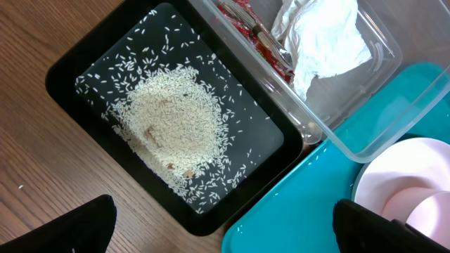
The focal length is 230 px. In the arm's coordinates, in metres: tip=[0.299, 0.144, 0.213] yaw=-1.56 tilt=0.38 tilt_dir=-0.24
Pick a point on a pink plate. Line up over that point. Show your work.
Pink plate: pixel (411, 165)
Spot straight below the gripper: (208, 138)
Error right in the picture ≈ 0.302 m
Error up in the picture ≈ -0.040 m
Picture right, in the arm's axes = (cos(yaw), sin(yaw)) = (cos(-1.56), sin(-1.56)) = (0.011, -1.000)
Picture up, in the arm's axes = (-sin(yaw), cos(yaw)) = (1.000, 0.011)
Move = error right × picture right + error up × picture up = 0.302 × (0.011, -1.000) + (-0.040) × (1.000, 0.011) = (-0.037, -0.302) m
Target = tip + move = (0.299, 0.144) + (-0.037, -0.302) = (0.262, -0.158) m
Distance to move = √((-0.037)² + (-0.302)²) = 0.304 m
Lined up before moving (within 0.02 m)? 0.304 ≥ 0.02, so no
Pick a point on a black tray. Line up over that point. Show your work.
Black tray: pixel (88, 52)
Spot straight below the gripper: (208, 138)
Error right in the picture ≈ -0.145 m
Error up in the picture ≈ 0.107 m
Picture right, in the arm's axes = (cos(yaw), sin(yaw)) = (cos(-1.56), sin(-1.56)) = (0.011, -1.000)
Picture up, in the arm's axes = (-sin(yaw), cos(yaw)) = (1.000, 0.011)
Move = error right × picture right + error up × picture up = -0.145 × (0.011, -1.000) + 0.107 × (1.000, 0.011) = (0.105, 0.146) m
Target = tip + move = (0.299, 0.144) + (0.105, 0.146) = (0.404, 0.290) m
Distance to move = √(0.105² + 0.146²) = 0.180 m
Lined up before moving (within 0.02 m)? 0.180 ≥ 0.02, so no
